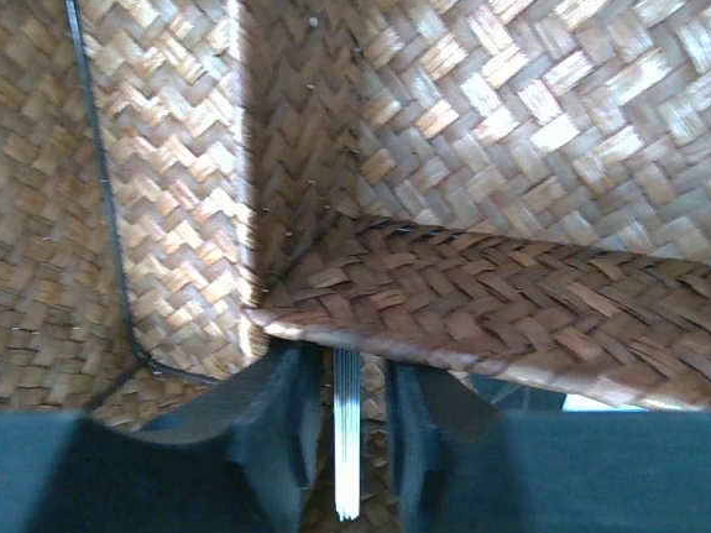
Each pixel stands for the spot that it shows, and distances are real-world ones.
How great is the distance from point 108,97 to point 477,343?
16.9cm

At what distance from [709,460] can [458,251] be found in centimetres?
12.0

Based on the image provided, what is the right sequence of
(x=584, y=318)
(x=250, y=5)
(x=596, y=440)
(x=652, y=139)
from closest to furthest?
1. (x=596, y=440)
2. (x=250, y=5)
3. (x=584, y=318)
4. (x=652, y=139)

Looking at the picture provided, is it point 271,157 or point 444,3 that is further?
point 444,3

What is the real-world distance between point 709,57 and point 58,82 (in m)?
0.212

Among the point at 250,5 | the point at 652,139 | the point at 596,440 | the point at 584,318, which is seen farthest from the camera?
the point at 652,139

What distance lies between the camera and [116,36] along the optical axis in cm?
17.8

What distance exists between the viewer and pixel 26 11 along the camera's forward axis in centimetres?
16.5

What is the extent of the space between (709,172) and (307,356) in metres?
0.128

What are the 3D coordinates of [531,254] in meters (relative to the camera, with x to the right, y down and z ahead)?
(0.056, -0.004, 0.151)

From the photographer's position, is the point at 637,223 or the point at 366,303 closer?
the point at 366,303

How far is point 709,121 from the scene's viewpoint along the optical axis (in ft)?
0.439

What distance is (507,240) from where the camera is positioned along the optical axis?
0.523 feet

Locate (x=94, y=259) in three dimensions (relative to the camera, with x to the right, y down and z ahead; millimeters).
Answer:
(-112, -3, 212)

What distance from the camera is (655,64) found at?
0.433ft

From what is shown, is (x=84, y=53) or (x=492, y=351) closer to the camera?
(x=492, y=351)

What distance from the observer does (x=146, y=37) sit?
175mm

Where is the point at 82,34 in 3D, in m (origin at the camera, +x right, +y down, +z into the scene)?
(-0.101, -0.086, 0.181)

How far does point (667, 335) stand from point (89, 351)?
0.220 meters

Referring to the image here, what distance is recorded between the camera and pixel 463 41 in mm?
144

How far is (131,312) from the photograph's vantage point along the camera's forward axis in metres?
0.233

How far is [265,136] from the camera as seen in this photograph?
0.354ft

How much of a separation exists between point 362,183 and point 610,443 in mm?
147
